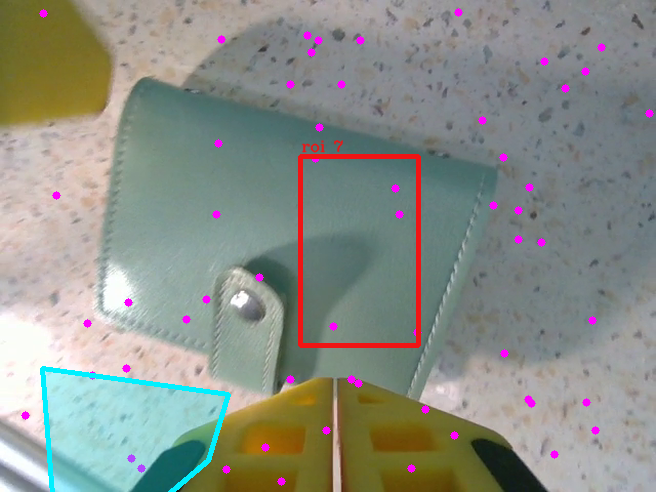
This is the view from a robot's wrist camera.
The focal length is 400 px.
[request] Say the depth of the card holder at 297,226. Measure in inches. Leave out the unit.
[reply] 4.2
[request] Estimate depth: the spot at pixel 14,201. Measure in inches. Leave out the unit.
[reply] 5.7
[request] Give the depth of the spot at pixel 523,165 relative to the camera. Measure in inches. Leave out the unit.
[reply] 4.5
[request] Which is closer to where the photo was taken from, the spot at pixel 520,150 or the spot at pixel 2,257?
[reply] spot at pixel 520,150
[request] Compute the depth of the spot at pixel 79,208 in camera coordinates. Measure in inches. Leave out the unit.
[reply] 5.6
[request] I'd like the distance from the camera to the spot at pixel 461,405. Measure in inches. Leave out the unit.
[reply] 5.1
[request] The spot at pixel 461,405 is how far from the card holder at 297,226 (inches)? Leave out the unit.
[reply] 3.1
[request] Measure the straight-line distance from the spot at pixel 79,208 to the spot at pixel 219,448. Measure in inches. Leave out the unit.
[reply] 4.6
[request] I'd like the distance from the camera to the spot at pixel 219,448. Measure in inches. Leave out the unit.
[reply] 2.4
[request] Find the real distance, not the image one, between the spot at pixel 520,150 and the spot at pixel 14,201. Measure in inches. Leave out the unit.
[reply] 6.8
